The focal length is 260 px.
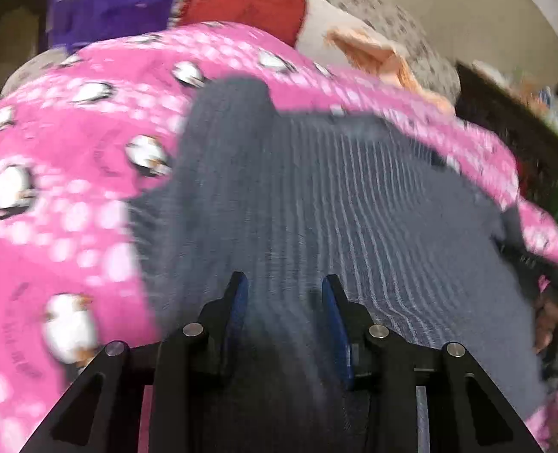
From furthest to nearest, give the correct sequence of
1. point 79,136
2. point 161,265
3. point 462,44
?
point 462,44 > point 79,136 > point 161,265

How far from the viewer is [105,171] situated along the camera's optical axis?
15.3 cm

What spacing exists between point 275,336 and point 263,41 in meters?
0.37

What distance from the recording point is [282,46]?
33.3 centimetres

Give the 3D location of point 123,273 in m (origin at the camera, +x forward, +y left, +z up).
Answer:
(0.121, 0.083, -0.026)

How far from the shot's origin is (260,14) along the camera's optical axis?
620 mm

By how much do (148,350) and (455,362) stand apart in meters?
0.10

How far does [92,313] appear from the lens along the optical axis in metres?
0.10

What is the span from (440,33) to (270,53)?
50.18 inches

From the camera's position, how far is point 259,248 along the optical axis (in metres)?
0.15

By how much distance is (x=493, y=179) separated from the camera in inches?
15.00

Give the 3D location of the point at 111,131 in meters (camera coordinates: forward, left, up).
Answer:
(0.172, 0.137, 0.076)

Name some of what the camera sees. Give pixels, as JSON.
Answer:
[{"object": "bedspread", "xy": [51, 197]}]

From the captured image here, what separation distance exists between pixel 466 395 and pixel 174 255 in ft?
0.46

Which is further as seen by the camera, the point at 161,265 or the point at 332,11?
the point at 332,11

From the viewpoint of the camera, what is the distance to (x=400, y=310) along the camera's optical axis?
13.7 centimetres

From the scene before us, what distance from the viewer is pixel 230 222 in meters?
0.15

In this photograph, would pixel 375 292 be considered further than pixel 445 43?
No
